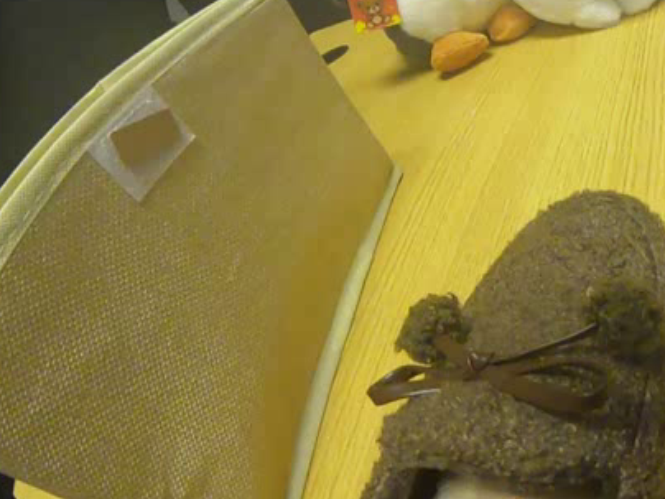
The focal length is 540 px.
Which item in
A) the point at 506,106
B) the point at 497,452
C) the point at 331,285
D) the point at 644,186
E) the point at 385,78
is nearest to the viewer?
the point at 497,452

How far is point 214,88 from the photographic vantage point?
229mm

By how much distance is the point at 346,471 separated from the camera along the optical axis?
0.777ft

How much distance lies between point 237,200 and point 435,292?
0.373ft

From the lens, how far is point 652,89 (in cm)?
27.5

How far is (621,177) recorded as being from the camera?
244 mm

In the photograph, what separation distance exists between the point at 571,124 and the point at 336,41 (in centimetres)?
50.7

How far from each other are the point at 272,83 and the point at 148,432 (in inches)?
7.17

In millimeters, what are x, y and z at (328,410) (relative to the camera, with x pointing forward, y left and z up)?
(268, 7, -91)

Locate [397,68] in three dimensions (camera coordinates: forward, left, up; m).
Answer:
(0.512, -0.049, 0.203)

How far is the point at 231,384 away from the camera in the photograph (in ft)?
0.740

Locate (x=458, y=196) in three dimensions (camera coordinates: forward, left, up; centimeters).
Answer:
(31.5, -7.4, 3.6)

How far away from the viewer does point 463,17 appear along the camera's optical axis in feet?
1.316

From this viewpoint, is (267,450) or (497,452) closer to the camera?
(497,452)

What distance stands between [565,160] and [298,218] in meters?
0.150

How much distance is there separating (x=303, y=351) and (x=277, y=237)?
0.063 meters

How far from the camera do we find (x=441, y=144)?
1.198 ft

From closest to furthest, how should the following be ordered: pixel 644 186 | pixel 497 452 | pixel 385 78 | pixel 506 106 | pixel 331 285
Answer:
pixel 497 452
pixel 644 186
pixel 331 285
pixel 506 106
pixel 385 78

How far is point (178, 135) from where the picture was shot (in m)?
0.214

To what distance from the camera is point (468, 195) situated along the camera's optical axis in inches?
12.20

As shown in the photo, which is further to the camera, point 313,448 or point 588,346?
point 313,448

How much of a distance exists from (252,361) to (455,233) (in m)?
0.137
